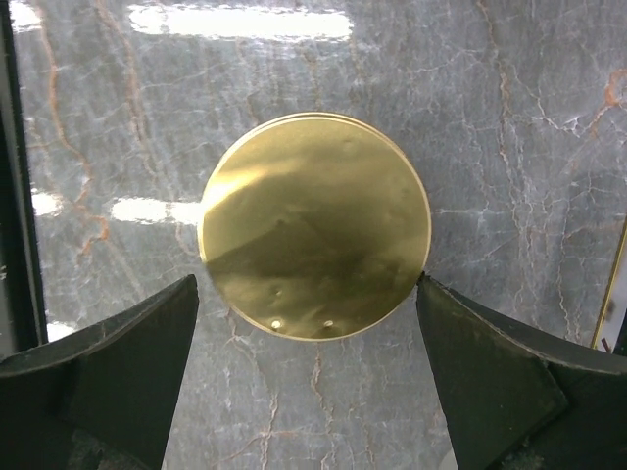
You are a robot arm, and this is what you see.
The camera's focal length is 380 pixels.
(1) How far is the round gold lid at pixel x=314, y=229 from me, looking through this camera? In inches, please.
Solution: 5.3
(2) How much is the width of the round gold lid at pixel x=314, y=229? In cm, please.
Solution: 8.2
